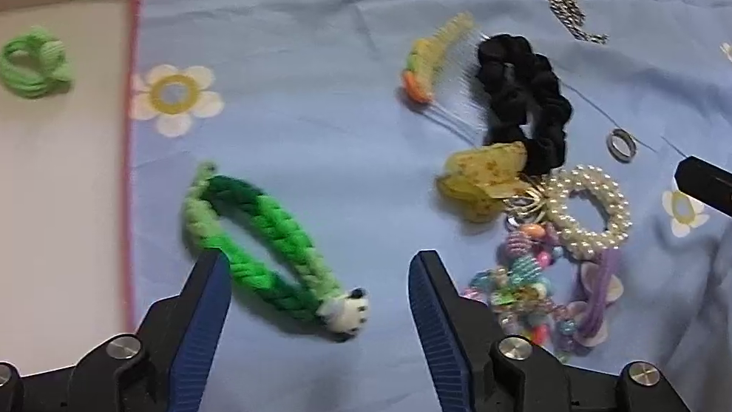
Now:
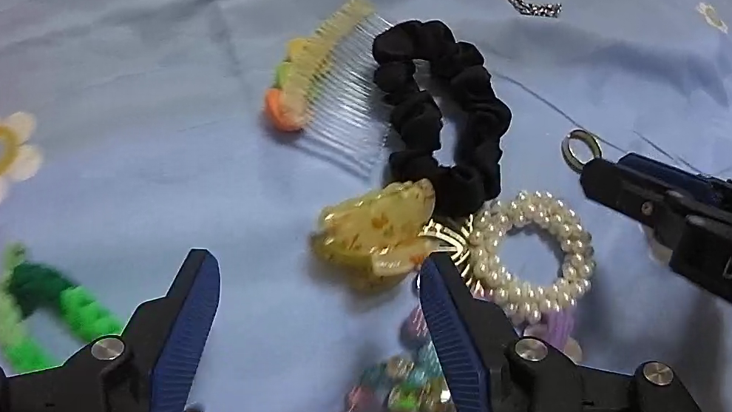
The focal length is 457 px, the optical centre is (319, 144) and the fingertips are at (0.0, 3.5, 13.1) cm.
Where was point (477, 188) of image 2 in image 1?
[551, 155]
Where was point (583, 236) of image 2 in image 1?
[623, 202]
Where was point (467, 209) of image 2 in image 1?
[543, 170]
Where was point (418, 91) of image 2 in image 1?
[509, 84]
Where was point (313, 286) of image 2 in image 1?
[437, 214]
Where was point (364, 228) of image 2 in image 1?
[481, 169]
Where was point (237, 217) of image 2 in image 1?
[384, 160]
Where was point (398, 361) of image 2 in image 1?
[498, 270]
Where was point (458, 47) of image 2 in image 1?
[535, 57]
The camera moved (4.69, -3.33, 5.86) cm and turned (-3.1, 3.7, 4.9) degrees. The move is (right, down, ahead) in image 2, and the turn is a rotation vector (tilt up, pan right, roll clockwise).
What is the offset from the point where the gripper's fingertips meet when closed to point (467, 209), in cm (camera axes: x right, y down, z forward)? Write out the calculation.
In image 1: (543, 170)
Lens distortion: large, but it has little effect on this depth
With the camera's turn undone = (543, 170) rotated by (3.1, -3.7, -4.9) degrees = (508, 127)
Shift in y = 127 - 209 = -82 px
Pixels from centre = 127 - 144 = -17 px
Depth = (focal length * move down - pixels from centre * move ahead) / shift = (457 * (-3.33) - (-17) * 5.86) / (-82) = (-1521.81 - (-99.62)) / (-82) = -1422.19 / (-82) = 17.3 cm
Right of the camera: about 5.9 cm
Down from the camera: about 2.6 cm
From the fingertips = (right, down, depth) - fingertips = (5.9, 2.6, 17.3) - (0.0, 3.5, 13.1) = (5.9, -0.9, 4.2) cm
If I closed now, would that point be between the fingertips? no
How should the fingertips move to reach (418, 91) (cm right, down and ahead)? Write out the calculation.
In image 1: (509, 84)
Lens distortion: too large to triangulate
Depth: about 19.0 cm
Right of the camera = (x - centre x) * depth / focal length = (418 - 319) * 19.0 / 457 = 4.1 cm
Down from the camera = (y - centre y) * depth / focal length = (91 - 144) * 19.0 / 457 = -2.2 cm
From the fingertips = (right, down, depth) - fingertips = (4.1, -2.2, 19.0) - (0.0, 3.5, 13.1) = (4.1, -5.7, 5.9) cm
If I closed now, would that point be between the fingertips? no
